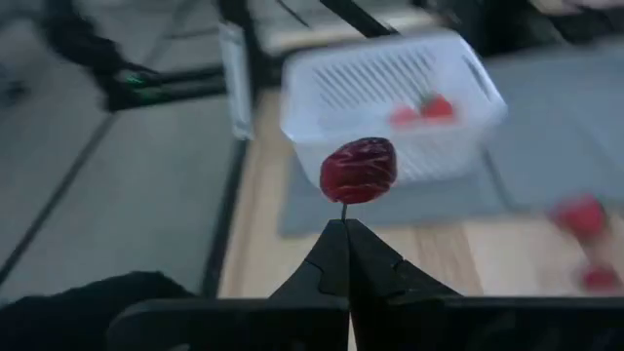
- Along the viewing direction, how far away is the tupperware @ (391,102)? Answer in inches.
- Roughly 16.0 inches
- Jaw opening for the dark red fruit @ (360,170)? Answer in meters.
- Roughly 0.027 meters
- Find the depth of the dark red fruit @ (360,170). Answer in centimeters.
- Roughly 10.9 centimeters
